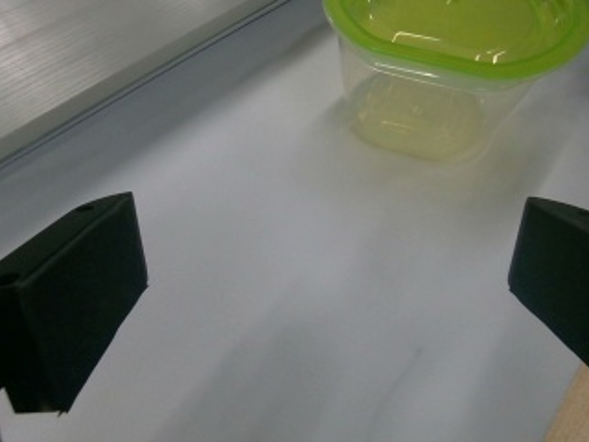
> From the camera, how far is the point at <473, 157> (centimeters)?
19.4
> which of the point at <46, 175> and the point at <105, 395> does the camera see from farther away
point at <46, 175>
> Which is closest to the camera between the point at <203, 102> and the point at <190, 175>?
point at <190, 175>
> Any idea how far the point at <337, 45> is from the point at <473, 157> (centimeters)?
11.2
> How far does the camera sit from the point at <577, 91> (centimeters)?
22.3
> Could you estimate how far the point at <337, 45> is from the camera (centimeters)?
24.7
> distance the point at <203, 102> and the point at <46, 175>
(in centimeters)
8.5
